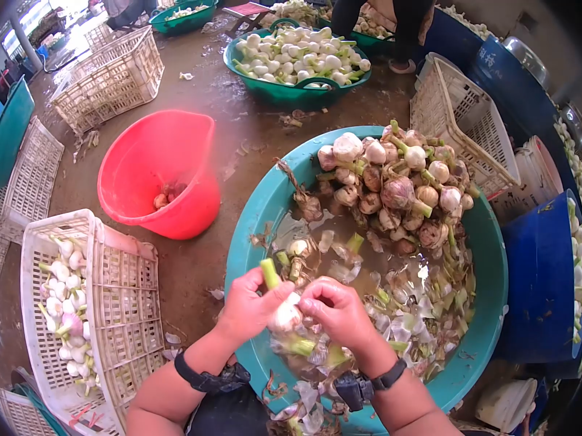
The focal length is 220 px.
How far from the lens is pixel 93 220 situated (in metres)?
0.29

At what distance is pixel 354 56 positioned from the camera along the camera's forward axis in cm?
68.4

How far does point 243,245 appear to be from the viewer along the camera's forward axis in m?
0.38

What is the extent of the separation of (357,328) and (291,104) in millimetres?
703

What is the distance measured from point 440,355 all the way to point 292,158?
0.64 meters

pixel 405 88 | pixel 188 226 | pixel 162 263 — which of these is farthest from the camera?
pixel 405 88

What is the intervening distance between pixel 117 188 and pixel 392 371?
645 mm

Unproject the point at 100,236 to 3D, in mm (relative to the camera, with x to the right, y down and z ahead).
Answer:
(-366, 34, 314)

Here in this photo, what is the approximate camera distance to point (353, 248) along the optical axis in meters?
0.50

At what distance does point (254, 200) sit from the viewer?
0.41 meters

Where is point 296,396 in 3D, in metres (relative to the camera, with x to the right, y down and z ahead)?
(0.015, 0.330, 0.316)

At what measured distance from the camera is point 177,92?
79.6 centimetres

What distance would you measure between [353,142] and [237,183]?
1.231ft

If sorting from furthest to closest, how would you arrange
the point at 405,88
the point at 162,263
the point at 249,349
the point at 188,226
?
the point at 405,88
the point at 162,263
the point at 188,226
the point at 249,349

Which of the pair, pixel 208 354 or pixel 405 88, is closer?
pixel 208 354

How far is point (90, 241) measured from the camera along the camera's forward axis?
0.905 ft

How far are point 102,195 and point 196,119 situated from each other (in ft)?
0.90

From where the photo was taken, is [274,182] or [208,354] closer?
[208,354]

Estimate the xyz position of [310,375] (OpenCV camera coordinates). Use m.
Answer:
(0.047, 0.341, 0.397)

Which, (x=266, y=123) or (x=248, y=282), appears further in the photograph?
(x=266, y=123)

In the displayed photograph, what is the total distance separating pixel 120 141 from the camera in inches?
14.99

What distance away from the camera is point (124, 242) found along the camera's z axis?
403 mm

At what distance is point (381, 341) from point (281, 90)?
69.1 centimetres
